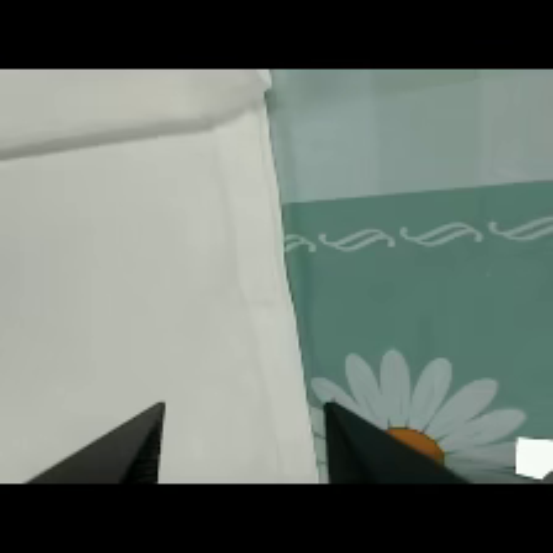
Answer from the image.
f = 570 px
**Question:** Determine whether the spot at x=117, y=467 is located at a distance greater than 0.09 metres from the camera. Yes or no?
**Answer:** Yes.

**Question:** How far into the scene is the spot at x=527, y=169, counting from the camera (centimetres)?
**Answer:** ~22.2 centimetres.

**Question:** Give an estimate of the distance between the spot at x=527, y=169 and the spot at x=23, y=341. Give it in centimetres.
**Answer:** ~28.4 centimetres.

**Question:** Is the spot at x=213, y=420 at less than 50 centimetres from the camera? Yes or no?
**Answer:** Yes.

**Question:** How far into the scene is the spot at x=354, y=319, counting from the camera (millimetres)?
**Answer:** ~270 millimetres.

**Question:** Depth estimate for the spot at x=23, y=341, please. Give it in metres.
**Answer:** ~0.346 metres.

